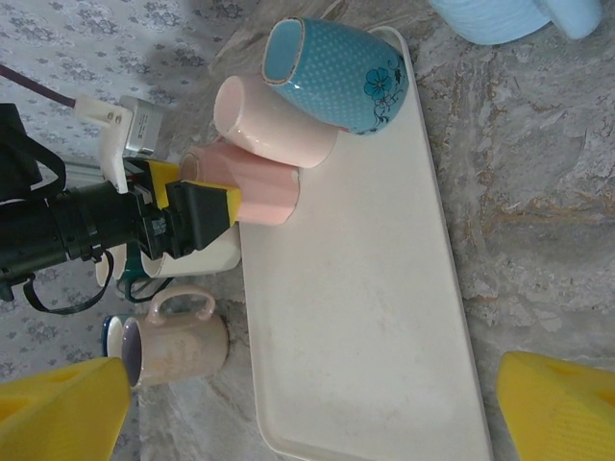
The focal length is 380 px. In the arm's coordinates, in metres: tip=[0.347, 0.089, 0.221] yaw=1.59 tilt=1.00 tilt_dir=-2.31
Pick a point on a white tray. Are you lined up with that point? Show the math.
White tray: at (363, 360)
Spot straight below the gripper: (563, 322)
Gap right in the picture ≈ -0.160 m
Gap up in the picture ≈ -0.039 m
Picture right, in the arm's axes = (cos(yaw), sin(yaw)) = (cos(1.59), sin(1.59)) = (-0.019, 1.000)
Picture up, in the arm's axes = (-sin(yaw), cos(yaw)) = (-1.000, -0.019)
Move = gap right × picture right + gap up × picture up = -0.160 × (-0.019, 1.000) + (-0.039) × (-1.000, -0.019) = (0.042, -0.159) m
New position = tip + move = (0.347, 0.089) + (0.042, -0.159) = (0.389, -0.070) m
Length of the move = √(0.042² + (-0.159)²) = 0.164 m
Lined up (within 0.02 m)? 0.164 ≥ 0.02, so no
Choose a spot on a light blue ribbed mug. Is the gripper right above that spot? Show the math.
Light blue ribbed mug: at (332, 69)
Spot straight below the gripper: (563, 322)
Gap right in the picture ≈ -0.101 m
Gap up in the picture ≈ 0.182 m
Picture right, in the arm's axes = (cos(yaw), sin(yaw)) = (cos(1.59), sin(1.59)) = (-0.019, 1.000)
Picture up, in the arm's axes = (-sin(yaw), cos(yaw)) = (-1.000, -0.019)
Move = gap right × picture right + gap up × picture up = -0.101 × (-0.019, 1.000) + 0.182 × (-1.000, -0.019) = (-0.180, -0.104) m
New position = tip + move = (0.347, 0.089) + (-0.180, -0.104) = (0.167, -0.015) m
Length of the move = √((-0.180)² + (-0.104)²) = 0.208 m
Lined up (within 0.02 m)? 0.208 ≥ 0.02, so no
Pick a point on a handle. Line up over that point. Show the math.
Handle: at (204, 314)
Spot straight below the gripper: (563, 322)
Gap right in the picture ≈ -0.407 m
Gap up in the picture ≈ -0.001 m
Picture right, in the arm's axes = (cos(yaw), sin(yaw)) = (cos(1.59), sin(1.59)) = (-0.019, 1.000)
Picture up, in the arm's axes = (-sin(yaw), cos(yaw)) = (-1.000, -0.019)
Move = gap right × picture right + gap up × picture up = -0.407 × (-0.019, 1.000) + (-0.001) × (-1.000, -0.019) = (0.009, -0.407) m
New position = tip + move = (0.347, 0.089) + (0.009, -0.407) = (0.356, -0.318) m
Length of the move = √(0.009² + (-0.407)²) = 0.407 m
Lined up to begin with (within 0.02 m)? 0.407 ≥ 0.02, so no
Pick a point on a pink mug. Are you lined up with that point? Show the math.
Pink mug: at (267, 182)
Spot straight below the gripper: (563, 322)
Gap right in the picture ≈ -0.238 m
Gap up in the picture ≈ 0.138 m
Picture right, in the arm's axes = (cos(yaw), sin(yaw)) = (cos(1.59), sin(1.59)) = (-0.019, 1.000)
Picture up, in the arm's axes = (-sin(yaw), cos(yaw)) = (-1.000, -0.019)
Move = gap right × picture right + gap up × picture up = -0.238 × (-0.019, 1.000) + 0.138 × (-1.000, -0.019) = (-0.133, -0.241) m
New position = tip + move = (0.347, 0.089) + (-0.133, -0.241) = (0.214, -0.152) m
Length of the move = √((-0.133)² + (-0.241)²) = 0.275 m
Lined up (within 0.02 m)? 0.275 ≥ 0.02, so no
